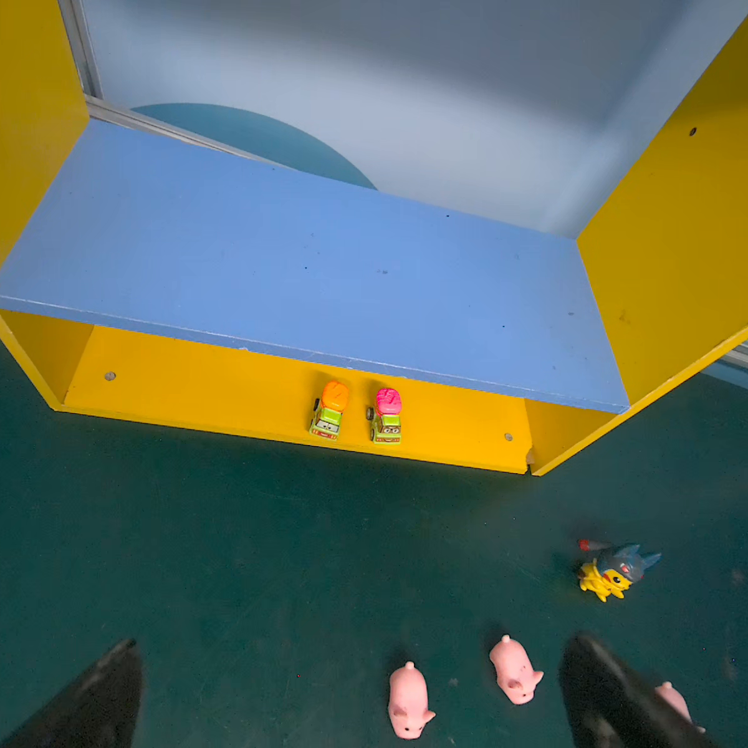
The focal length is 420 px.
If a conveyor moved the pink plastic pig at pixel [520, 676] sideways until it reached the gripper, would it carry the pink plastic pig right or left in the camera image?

left

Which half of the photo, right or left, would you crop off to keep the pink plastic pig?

left

